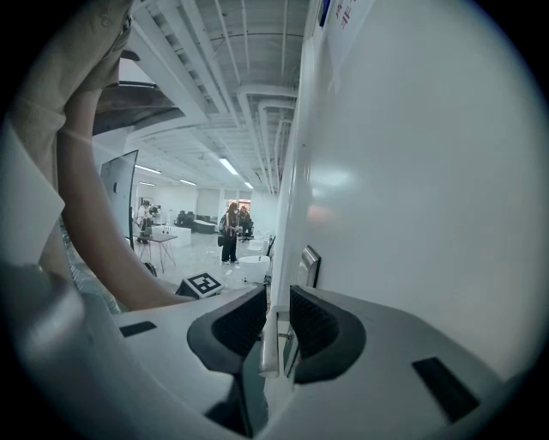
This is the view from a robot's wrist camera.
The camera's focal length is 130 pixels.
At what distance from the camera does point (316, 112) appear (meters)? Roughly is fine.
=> 0.25 meters
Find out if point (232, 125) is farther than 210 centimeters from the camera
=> nope
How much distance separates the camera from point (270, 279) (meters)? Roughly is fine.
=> 2.64 meters
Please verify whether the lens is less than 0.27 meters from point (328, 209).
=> yep
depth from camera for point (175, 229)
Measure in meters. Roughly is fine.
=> 3.71 meters
